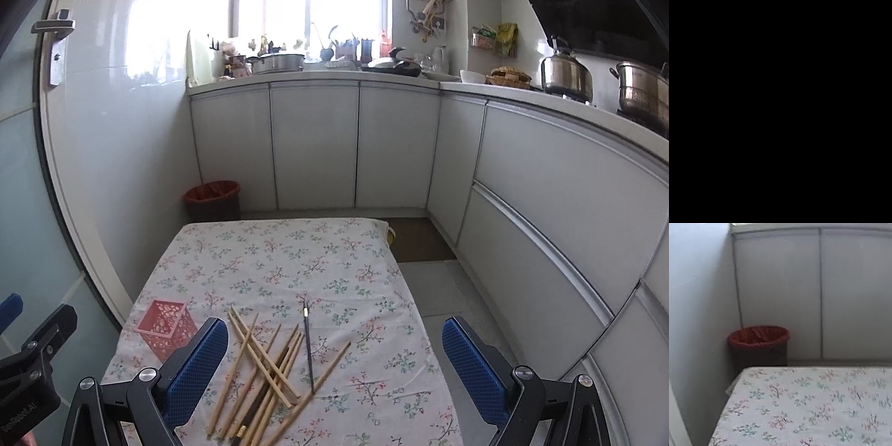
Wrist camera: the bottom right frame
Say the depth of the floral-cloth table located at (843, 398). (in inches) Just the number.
24.0
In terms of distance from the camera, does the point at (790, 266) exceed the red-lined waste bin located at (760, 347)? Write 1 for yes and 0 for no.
1
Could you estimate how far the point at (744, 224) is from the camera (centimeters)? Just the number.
113.9
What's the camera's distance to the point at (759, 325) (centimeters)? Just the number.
131.5
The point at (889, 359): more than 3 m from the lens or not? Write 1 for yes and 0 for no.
0
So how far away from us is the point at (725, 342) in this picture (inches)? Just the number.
43.6
